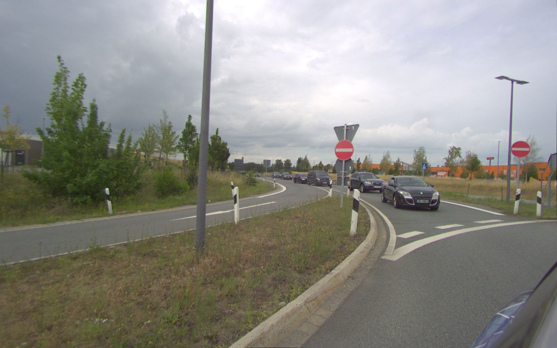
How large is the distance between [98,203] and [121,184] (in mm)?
1420

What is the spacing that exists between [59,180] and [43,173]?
926 mm

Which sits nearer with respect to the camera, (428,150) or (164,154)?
(164,154)

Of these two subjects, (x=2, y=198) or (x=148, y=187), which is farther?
(x=148, y=187)

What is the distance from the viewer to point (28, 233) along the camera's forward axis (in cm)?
757

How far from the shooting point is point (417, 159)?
5365cm

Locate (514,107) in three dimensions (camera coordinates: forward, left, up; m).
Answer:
(16.74, -13.93, 3.54)

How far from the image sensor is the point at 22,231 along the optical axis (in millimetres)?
7958

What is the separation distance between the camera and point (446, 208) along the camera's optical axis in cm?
1261

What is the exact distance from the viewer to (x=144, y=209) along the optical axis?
42.6 ft

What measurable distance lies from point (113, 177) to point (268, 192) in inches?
463

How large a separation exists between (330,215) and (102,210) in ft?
36.0

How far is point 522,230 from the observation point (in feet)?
25.1

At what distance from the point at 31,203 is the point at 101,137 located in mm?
4035

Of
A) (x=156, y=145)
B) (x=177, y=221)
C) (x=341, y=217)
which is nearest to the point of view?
(x=341, y=217)

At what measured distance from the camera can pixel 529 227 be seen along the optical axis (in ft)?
27.1

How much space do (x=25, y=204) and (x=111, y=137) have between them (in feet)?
16.0

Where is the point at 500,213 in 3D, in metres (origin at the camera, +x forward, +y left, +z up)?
(11.32, -8.88, -1.62)

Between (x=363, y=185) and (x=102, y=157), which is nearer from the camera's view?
(x=102, y=157)

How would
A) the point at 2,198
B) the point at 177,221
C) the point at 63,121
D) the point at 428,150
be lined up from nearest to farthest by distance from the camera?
the point at 177,221
the point at 2,198
the point at 63,121
the point at 428,150

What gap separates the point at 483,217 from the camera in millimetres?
10176

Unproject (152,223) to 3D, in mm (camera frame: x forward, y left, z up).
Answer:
(8797, 3728, -1551)

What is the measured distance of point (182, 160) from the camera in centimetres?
3122
